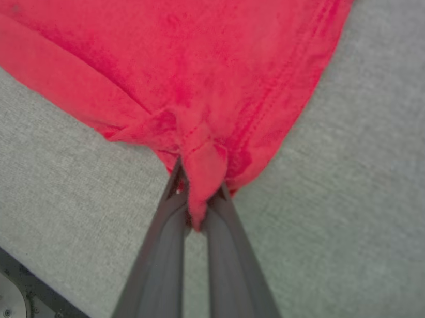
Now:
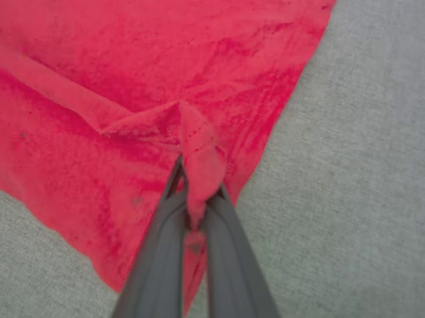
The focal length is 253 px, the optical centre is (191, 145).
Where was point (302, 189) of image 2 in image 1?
[424, 8]
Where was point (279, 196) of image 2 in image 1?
[400, 11]
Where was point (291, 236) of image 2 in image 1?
[412, 49]
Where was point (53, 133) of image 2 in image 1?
out of view
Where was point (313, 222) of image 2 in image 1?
out of view
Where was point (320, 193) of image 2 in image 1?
out of view
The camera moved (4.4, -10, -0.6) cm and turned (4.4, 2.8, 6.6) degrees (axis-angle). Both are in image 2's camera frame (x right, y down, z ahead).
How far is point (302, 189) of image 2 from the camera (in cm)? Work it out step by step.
Match in image 1: (424, 8)
Lens distortion: too large to triangulate
Depth by eye ≈ 14.3 cm
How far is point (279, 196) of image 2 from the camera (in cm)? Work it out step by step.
Match in image 1: (400, 11)
Lens distortion: too large to triangulate
Depth by eye ≈ 14.2 cm
